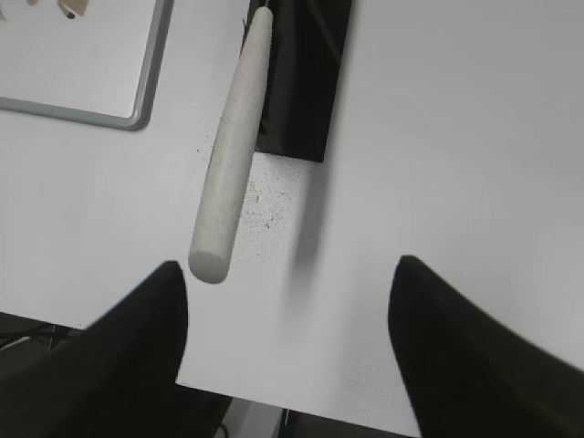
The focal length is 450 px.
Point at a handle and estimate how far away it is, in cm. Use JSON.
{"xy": [228, 172], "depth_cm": 19.9}
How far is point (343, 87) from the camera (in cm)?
35.1
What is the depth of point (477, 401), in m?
0.07
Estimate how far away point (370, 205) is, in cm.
34.3
